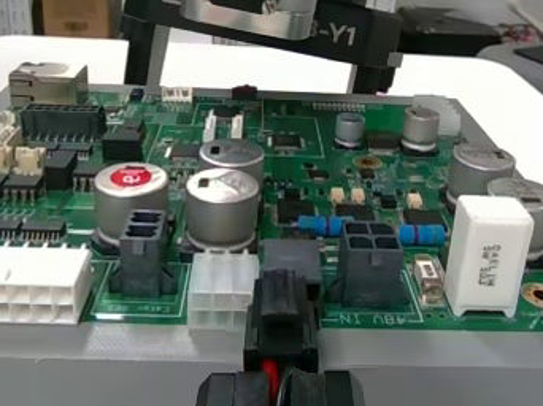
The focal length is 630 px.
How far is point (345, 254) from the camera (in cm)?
13.9
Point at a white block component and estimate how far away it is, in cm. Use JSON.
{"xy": [488, 248], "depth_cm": 13.3}
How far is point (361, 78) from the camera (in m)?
0.274
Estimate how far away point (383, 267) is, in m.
0.136
